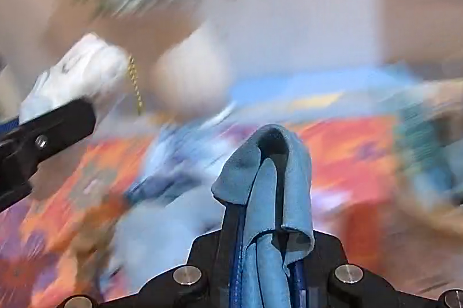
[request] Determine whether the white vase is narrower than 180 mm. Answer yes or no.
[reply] Yes.
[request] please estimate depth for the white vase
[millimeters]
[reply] 396
